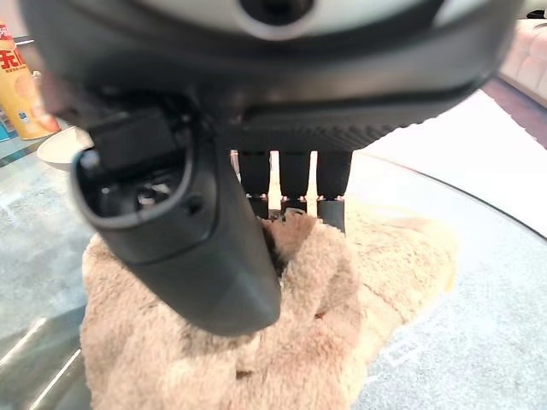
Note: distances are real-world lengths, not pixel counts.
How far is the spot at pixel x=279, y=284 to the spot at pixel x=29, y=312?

It's about 21.3 cm.

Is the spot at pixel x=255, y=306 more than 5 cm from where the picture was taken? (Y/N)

Y

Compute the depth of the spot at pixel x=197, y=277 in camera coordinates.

Roughly 6.1 cm from the viewpoint.

